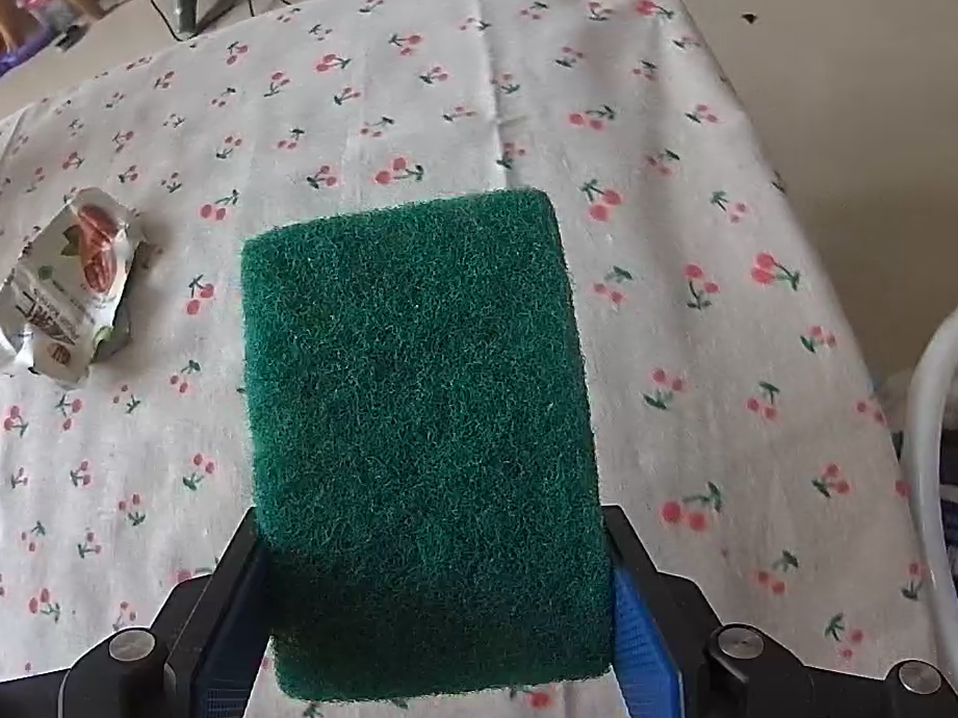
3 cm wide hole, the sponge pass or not no
